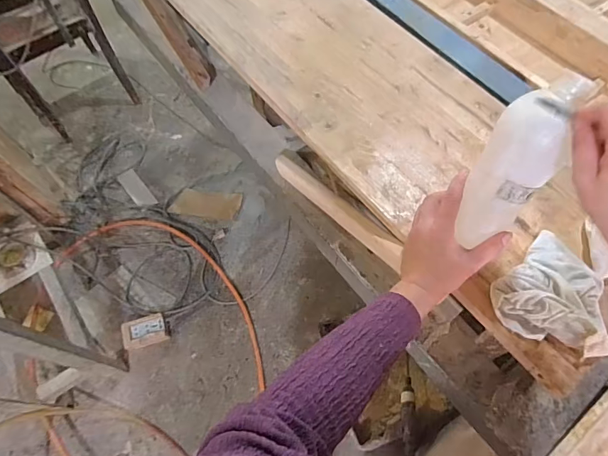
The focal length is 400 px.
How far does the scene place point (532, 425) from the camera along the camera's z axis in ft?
1.835

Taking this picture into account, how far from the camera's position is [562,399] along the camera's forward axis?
22.66 inches

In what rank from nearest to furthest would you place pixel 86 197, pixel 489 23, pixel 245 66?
pixel 245 66 → pixel 489 23 → pixel 86 197

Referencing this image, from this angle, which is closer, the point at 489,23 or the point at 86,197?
the point at 489,23

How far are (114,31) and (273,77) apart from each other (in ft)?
6.164

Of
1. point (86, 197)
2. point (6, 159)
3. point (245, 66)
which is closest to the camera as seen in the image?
point (245, 66)

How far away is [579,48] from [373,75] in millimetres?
564

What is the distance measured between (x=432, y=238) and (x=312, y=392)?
0.696 ft

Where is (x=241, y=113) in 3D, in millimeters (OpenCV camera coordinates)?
(-132, -247, 874)

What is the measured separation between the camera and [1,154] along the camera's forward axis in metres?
1.331

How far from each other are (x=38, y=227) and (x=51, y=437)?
26.41 inches

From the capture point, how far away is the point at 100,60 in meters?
2.035

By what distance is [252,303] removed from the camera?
143.1cm

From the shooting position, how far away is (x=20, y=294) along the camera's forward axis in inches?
52.32

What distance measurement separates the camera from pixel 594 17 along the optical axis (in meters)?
0.844

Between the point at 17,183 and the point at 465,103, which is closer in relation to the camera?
the point at 465,103

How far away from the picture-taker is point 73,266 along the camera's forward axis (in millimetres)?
1458

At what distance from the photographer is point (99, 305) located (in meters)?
1.413

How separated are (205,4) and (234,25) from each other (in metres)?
0.088

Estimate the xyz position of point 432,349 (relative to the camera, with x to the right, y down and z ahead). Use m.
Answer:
(0.204, 0.192, 0.615)

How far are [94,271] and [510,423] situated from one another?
54.17 inches

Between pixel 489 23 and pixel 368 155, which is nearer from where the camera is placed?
pixel 368 155

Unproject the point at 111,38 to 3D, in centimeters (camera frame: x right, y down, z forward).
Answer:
(-96.1, -96.3, 211.1)
